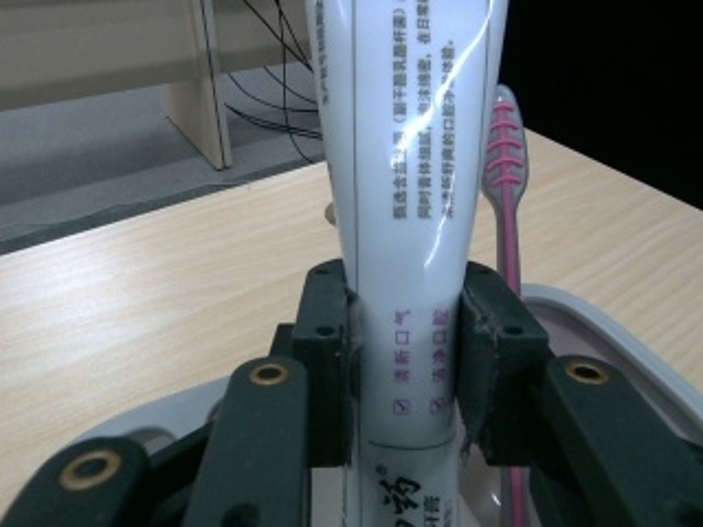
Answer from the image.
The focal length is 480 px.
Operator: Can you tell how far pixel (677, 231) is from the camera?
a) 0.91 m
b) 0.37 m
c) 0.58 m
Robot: b)
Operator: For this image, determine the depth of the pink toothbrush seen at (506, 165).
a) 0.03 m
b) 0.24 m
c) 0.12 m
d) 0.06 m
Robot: c)
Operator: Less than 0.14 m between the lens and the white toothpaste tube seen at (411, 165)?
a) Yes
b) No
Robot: a)
